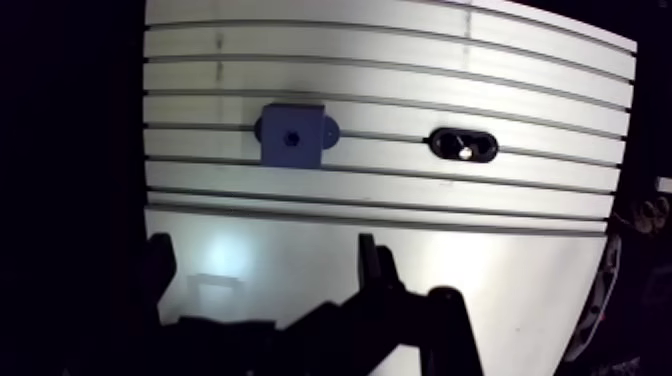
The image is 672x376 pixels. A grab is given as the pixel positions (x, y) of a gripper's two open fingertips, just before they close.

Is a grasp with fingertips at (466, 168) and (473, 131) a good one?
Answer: Yes

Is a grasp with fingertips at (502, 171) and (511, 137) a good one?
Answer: No

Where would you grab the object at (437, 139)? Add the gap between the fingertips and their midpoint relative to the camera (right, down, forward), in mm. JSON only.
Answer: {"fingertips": [[458, 171], [470, 127]], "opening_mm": 65, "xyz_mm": [185, -68, 510]}

